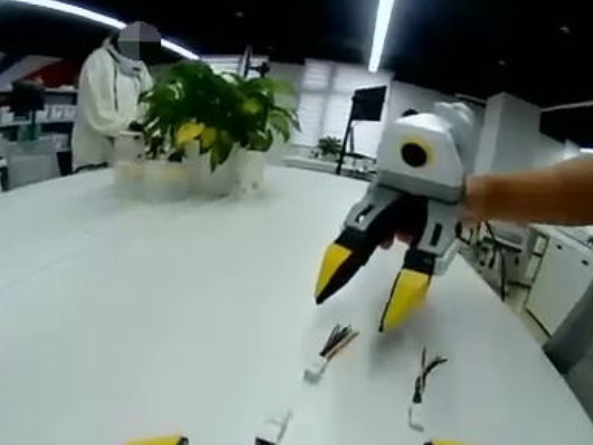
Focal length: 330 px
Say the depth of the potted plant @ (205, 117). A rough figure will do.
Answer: About 25 inches
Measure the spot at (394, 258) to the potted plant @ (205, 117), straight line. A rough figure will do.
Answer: About 18 inches
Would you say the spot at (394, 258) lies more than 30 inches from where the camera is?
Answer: Nope
